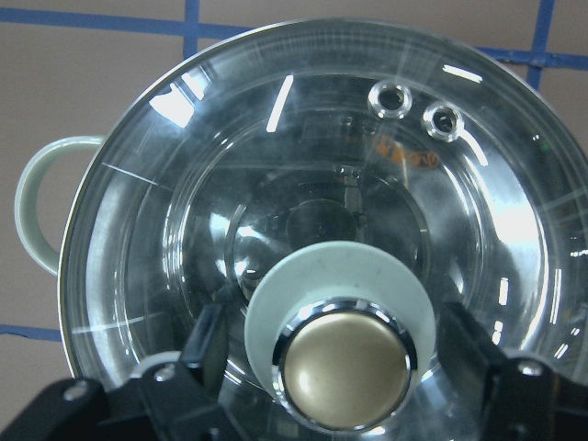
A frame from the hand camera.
From where the picture was taken, the lid knob at (344,368) is about 13.0 cm away.
The estimated width of the lid knob at (344,368) is 3.8 cm.
